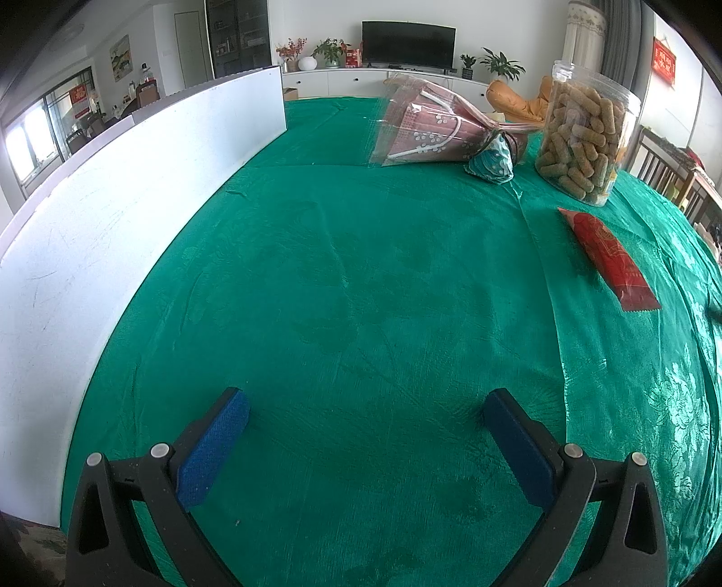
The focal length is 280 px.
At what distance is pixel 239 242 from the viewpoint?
0.185 metres

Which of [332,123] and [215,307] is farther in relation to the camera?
[332,123]

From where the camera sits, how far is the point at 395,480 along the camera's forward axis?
0.100 m

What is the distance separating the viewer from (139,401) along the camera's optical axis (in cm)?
11.4

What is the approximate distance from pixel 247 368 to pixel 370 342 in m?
0.063

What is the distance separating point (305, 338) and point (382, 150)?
0.188 m

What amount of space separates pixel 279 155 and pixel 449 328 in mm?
271

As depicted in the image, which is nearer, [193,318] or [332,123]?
[193,318]

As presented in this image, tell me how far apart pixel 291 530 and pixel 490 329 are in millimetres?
139

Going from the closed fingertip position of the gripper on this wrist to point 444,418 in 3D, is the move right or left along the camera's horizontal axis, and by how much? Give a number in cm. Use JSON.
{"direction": "right", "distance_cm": 3.6}

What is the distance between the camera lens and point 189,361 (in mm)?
131

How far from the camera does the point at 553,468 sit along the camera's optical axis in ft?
0.180

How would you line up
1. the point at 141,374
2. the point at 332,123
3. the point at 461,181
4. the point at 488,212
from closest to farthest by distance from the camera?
1. the point at 141,374
2. the point at 488,212
3. the point at 461,181
4. the point at 332,123

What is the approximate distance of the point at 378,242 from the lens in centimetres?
18.0

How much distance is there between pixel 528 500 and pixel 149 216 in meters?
0.270

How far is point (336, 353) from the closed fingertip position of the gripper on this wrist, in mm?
19

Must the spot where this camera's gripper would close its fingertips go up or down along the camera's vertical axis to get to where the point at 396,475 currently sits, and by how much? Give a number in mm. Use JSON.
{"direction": "down", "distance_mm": 34}

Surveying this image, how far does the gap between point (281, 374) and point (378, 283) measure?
7.4cm

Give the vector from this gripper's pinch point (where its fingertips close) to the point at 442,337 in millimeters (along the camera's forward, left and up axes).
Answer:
(9, -41, 21)

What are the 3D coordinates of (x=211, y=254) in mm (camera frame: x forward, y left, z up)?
(179, 111, 41)

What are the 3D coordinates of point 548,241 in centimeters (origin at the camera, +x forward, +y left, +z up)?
(18.7, -15.1, 5.7)

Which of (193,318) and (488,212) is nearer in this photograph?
(193,318)

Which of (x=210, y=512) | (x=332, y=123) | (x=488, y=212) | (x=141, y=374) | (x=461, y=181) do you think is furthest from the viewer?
(x=332, y=123)

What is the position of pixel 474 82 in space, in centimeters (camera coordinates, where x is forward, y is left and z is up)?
(178.3, -102.8, 212.1)

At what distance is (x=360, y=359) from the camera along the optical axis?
0.133 m

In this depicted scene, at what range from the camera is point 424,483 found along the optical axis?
98 mm

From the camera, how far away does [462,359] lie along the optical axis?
0.131 meters
